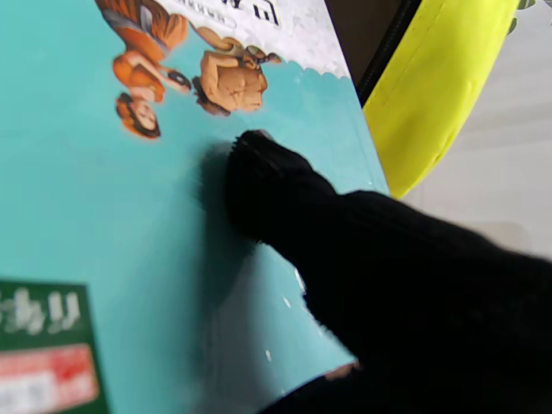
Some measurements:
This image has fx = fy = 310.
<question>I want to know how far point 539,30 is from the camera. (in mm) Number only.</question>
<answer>691</answer>
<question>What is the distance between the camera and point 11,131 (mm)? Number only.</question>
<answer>65</answer>
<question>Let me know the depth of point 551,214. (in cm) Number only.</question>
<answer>48.1</answer>
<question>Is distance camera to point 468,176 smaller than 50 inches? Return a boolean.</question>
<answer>True</answer>
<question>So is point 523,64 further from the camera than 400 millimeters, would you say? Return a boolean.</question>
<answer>True</answer>
